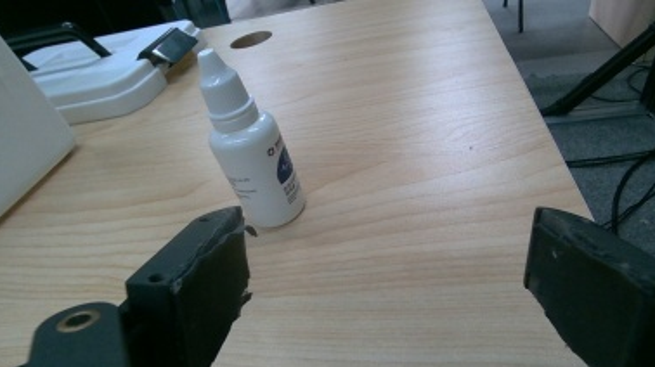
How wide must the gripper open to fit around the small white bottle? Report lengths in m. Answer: 0.029
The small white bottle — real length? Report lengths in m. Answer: 0.082
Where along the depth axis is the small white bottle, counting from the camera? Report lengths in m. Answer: 0.155
